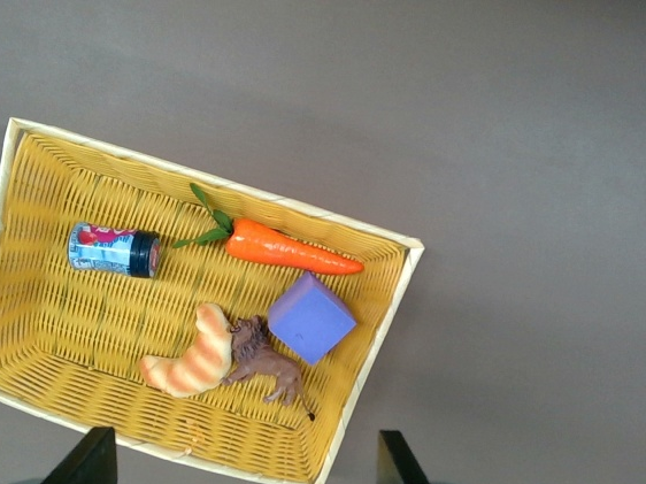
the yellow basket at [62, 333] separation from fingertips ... 402 millimetres.
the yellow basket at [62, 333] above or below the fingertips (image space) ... Above.
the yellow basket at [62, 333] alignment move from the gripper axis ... 229 millimetres left, 41 millimetres down.
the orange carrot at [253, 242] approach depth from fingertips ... 282 millimetres.
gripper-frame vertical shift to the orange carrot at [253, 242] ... 63 millimetres up.
